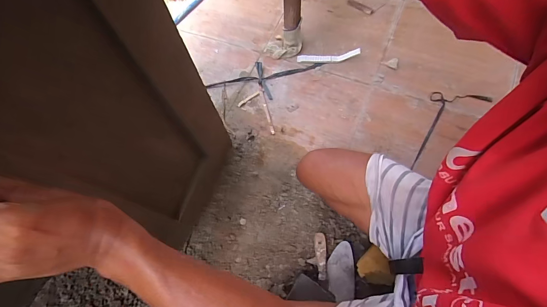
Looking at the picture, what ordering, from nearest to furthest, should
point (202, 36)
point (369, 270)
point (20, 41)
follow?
point (20, 41)
point (369, 270)
point (202, 36)

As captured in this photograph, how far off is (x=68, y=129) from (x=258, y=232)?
20.03 inches

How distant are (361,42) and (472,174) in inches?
31.89

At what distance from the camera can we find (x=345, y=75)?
3.109 ft

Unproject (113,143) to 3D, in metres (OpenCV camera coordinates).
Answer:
(-0.236, -0.015, 0.431)

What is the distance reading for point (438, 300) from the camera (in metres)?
0.279

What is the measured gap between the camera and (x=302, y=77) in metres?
0.957

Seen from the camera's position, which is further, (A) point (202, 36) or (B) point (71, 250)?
(A) point (202, 36)

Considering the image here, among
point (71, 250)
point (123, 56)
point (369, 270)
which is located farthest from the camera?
point (369, 270)

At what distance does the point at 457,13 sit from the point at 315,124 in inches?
25.68

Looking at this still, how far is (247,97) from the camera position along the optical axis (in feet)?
3.103

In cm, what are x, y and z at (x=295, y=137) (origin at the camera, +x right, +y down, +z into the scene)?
(6.7, -4.8, 88.4)

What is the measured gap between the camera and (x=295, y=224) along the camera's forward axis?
0.726 meters

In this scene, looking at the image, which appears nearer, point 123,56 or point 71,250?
point 71,250

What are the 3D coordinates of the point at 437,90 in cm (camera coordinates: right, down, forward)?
(49.9, -19.0, 89.1)

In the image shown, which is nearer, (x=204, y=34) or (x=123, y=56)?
(x=123, y=56)

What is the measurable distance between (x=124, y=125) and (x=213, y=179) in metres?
0.357

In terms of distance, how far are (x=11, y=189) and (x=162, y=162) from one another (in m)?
0.312

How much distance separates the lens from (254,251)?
2.349 ft

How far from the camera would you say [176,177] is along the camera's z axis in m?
0.639

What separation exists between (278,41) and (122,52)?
71.2 cm

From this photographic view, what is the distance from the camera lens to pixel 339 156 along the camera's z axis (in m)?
0.643

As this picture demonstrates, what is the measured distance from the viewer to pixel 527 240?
0.204 meters
